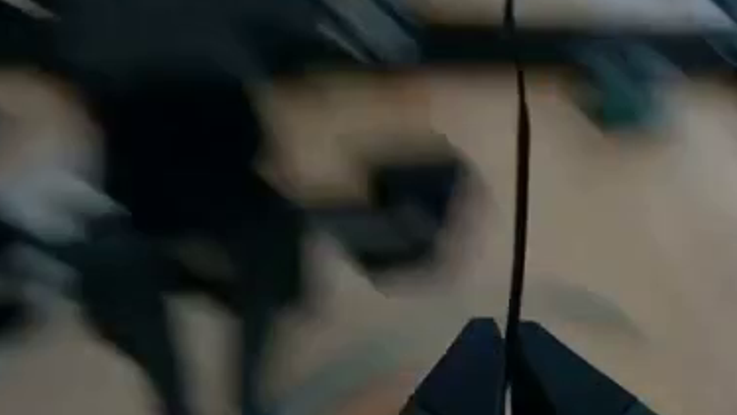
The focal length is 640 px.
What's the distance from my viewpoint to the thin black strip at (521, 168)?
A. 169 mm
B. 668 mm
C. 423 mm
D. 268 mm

C

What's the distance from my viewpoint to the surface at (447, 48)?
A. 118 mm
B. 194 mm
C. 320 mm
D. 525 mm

D

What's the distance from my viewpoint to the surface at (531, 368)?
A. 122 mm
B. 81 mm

B

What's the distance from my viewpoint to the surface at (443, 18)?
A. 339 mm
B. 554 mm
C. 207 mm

B

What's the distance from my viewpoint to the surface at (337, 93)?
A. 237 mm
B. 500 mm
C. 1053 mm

B

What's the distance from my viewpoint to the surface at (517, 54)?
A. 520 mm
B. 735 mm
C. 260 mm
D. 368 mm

A

